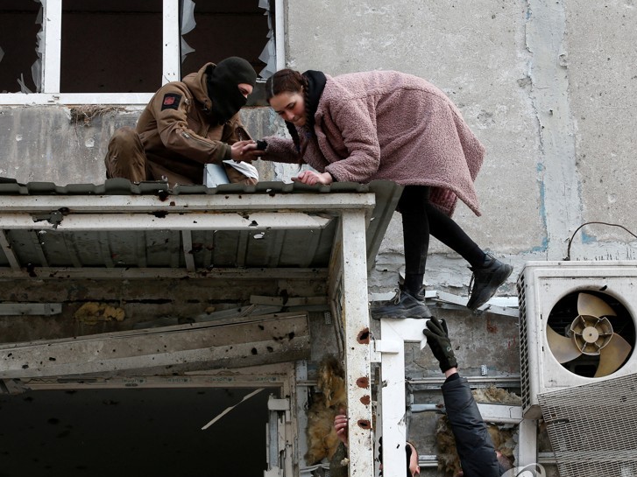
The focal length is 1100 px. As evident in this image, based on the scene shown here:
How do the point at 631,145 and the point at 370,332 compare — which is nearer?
the point at 370,332

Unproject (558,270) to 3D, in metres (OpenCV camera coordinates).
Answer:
(1.49, 0.20, 6.77)

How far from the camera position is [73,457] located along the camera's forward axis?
1162 centimetres

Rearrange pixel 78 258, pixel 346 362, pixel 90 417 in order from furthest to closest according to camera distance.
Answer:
pixel 90 417, pixel 78 258, pixel 346 362

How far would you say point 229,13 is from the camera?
12.6 metres

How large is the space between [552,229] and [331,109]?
2.16m

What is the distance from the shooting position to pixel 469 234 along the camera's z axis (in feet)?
24.3

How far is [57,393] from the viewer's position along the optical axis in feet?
29.5

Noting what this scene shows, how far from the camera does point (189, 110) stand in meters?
6.65

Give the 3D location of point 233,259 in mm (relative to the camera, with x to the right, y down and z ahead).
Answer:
(-534, 132, 6958)

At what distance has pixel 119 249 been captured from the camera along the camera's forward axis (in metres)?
6.71

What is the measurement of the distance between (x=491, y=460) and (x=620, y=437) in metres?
0.99

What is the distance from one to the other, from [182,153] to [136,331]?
1.17 metres

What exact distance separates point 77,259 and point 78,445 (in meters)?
4.81

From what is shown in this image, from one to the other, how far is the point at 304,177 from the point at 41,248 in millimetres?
1828

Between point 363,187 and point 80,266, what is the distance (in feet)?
7.47

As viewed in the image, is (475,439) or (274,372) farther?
(274,372)

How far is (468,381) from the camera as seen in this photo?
7136 mm

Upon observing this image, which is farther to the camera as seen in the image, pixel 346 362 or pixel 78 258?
pixel 78 258

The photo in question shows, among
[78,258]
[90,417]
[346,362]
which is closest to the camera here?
[346,362]

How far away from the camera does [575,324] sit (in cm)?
674

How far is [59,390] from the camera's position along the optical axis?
8.02 meters

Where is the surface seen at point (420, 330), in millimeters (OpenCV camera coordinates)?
(586, 531, 6335)
